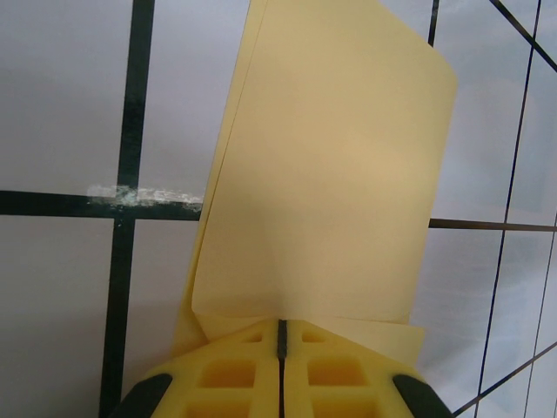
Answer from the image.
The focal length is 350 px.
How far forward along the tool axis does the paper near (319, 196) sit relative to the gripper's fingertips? Roughly 22 millimetres.
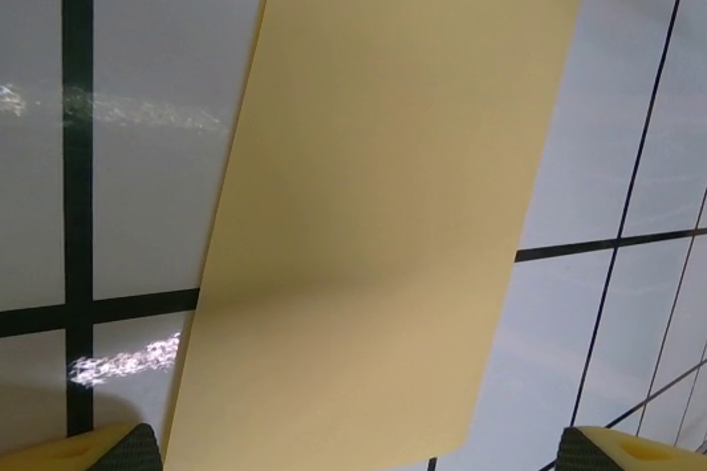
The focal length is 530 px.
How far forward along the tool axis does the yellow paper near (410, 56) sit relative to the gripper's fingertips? Roughly 51 millimetres.
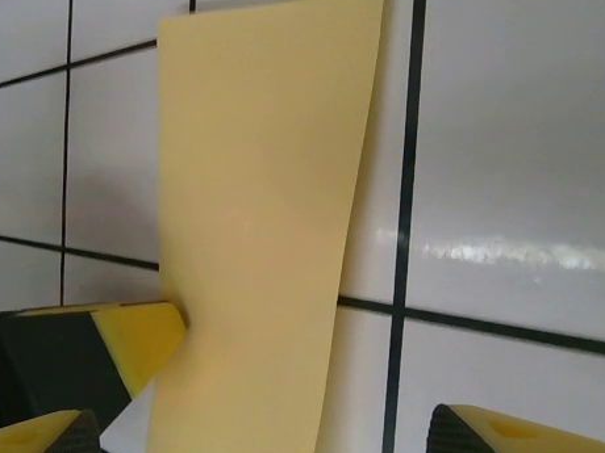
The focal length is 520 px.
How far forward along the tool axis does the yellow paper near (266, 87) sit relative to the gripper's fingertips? Roughly 127 millimetres.
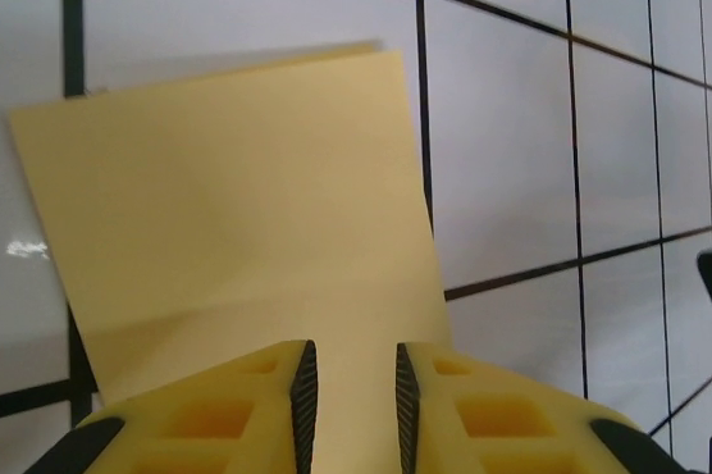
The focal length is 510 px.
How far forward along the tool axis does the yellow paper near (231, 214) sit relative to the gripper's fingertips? Roughly 31 millimetres.
